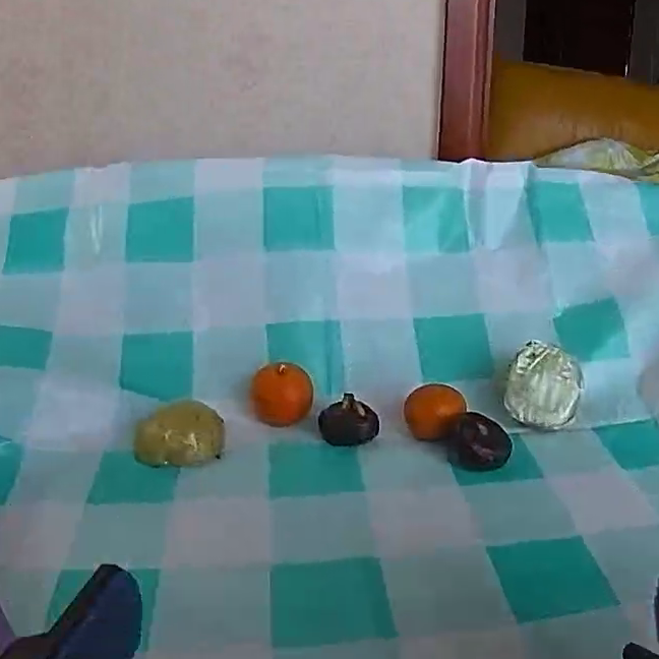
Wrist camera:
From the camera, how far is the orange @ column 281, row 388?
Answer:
About 0.42 m from the camera.
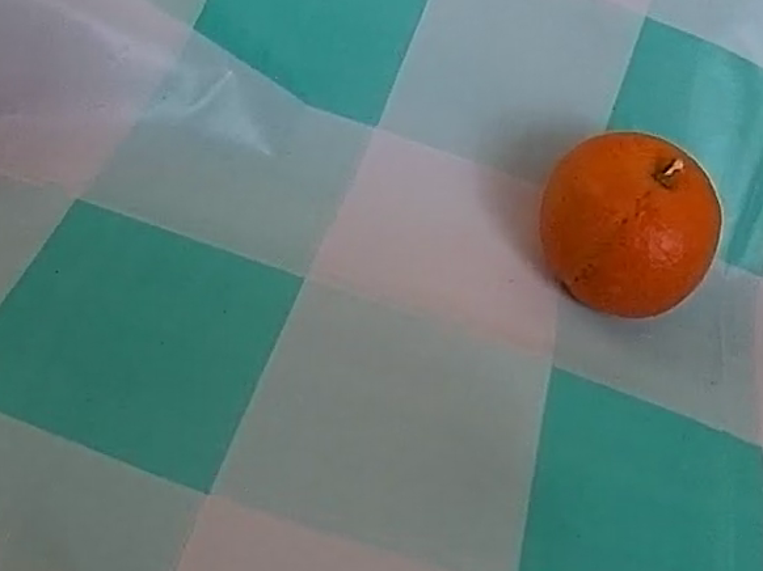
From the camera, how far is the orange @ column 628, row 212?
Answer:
About 0.17 m from the camera.
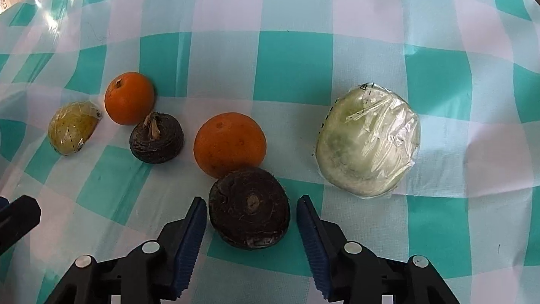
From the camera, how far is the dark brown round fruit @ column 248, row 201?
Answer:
About 0.11 m from the camera.
